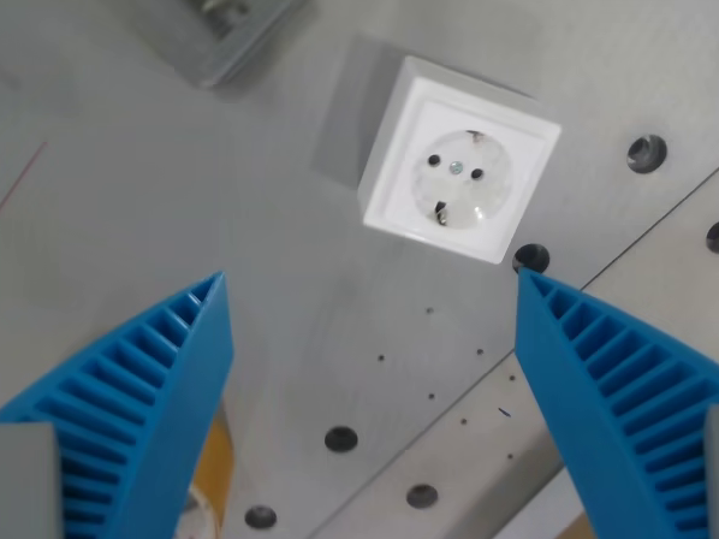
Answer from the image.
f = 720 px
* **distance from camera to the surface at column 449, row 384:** 38.3 centimetres.
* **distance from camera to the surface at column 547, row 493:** 39.9 centimetres.
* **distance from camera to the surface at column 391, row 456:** 40.2 centimetres.
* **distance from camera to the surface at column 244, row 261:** 35.1 centimetres.
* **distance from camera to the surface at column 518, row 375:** 38.2 centimetres.
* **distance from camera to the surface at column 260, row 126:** 32.5 centimetres.
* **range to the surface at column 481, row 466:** 40.6 centimetres.
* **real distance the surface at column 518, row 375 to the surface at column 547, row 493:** 7.3 centimetres.
